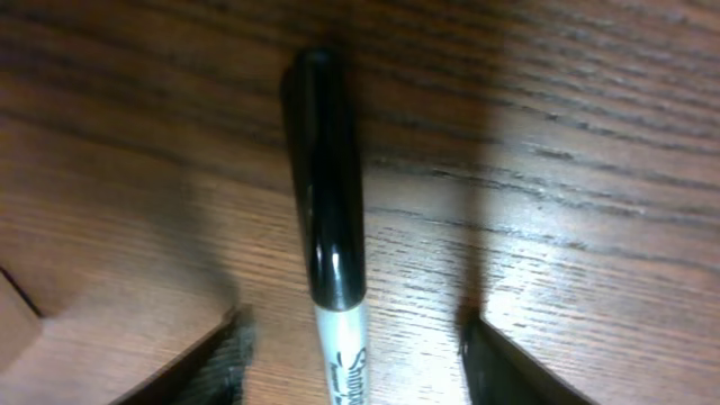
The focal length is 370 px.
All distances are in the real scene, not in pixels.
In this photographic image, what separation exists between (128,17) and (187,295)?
6.7 centimetres

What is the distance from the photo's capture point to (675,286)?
83 millimetres

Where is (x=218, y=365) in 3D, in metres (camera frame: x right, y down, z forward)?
(-0.028, 0.033, 0.073)

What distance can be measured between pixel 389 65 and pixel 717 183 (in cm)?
6.6

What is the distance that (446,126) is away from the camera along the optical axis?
67 millimetres

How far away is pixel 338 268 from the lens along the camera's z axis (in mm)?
72

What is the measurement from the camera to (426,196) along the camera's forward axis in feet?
0.247

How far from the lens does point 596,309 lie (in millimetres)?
89

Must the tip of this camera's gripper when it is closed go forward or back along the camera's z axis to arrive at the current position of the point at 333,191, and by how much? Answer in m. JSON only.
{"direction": "back", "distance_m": 0.030}

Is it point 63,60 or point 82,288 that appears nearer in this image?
point 63,60

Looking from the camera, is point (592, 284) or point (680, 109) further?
point (592, 284)

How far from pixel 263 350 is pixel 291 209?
0.171 ft

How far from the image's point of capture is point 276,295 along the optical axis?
0.095 m

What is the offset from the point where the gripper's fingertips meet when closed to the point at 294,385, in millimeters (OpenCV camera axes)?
(-20, 24, 21)

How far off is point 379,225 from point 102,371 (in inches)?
4.39

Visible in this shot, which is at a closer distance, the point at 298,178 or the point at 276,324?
the point at 298,178

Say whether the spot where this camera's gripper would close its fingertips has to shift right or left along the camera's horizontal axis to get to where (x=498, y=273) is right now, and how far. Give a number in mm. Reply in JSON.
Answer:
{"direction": "right", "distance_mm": 33}

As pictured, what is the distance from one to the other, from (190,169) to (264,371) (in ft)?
0.232

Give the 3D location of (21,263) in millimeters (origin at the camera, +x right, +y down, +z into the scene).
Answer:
(-89, 17, 96)

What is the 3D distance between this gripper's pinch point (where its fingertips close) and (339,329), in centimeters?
1.5

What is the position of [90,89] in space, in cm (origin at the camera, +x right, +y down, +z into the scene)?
(-5.1, -2.1, 6.9)

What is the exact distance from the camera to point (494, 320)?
93 mm

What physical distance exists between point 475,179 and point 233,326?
0.063 meters

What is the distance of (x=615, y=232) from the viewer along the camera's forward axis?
0.076 m

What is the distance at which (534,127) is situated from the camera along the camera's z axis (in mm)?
66
